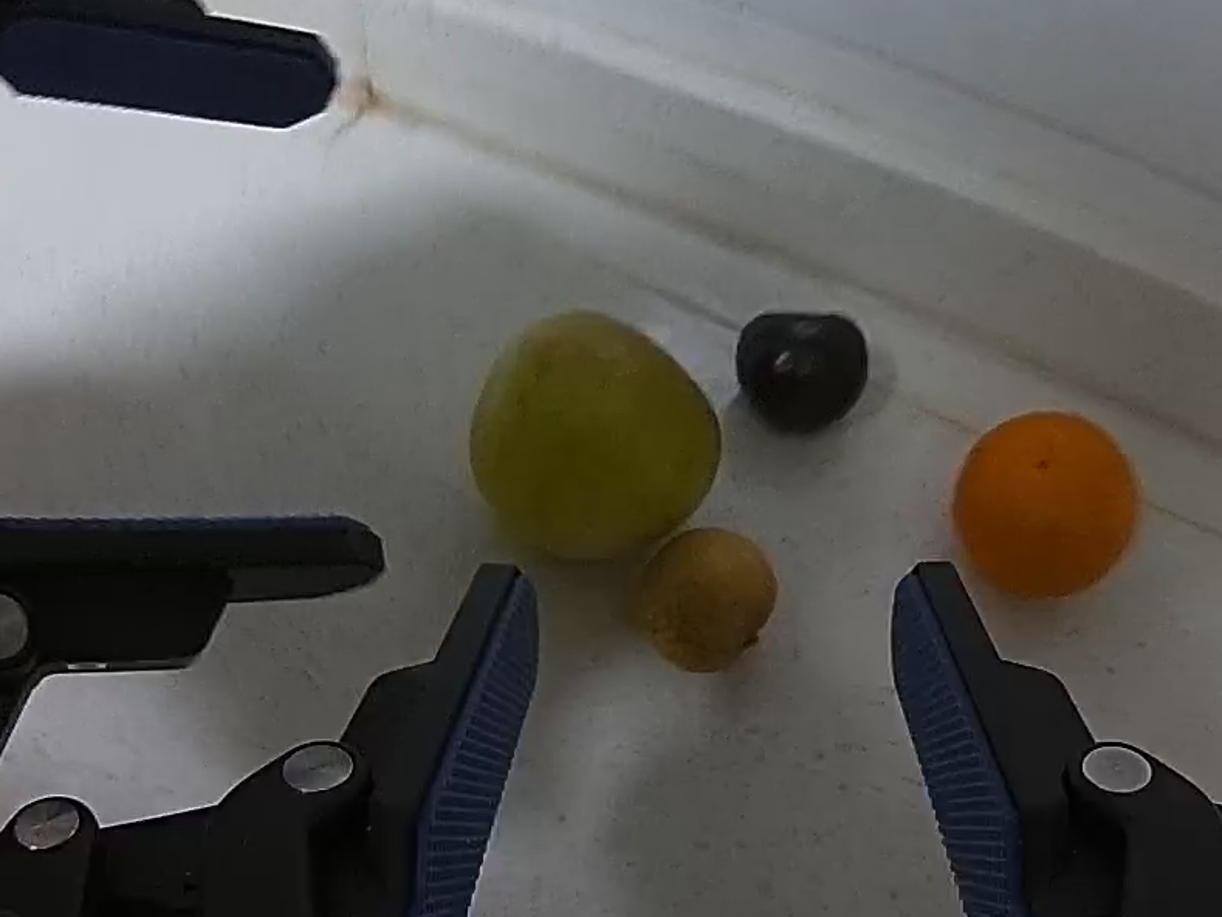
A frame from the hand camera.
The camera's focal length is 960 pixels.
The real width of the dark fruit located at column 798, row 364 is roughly 2.9 cm.
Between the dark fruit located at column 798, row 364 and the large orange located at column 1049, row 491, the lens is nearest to the large orange.
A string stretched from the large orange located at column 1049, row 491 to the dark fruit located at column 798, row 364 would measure 6.0 cm.
